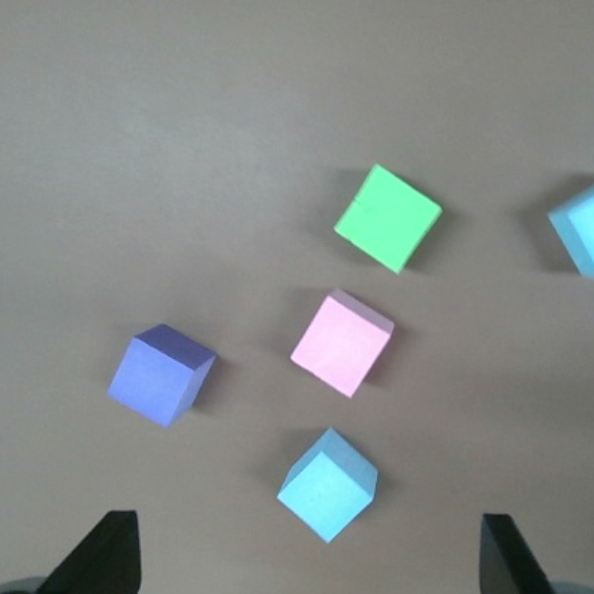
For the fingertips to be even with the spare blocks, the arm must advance 0.308 m.
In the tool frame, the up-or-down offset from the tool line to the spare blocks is 0.022 m up.
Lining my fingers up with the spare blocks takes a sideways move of 0.007 m right.
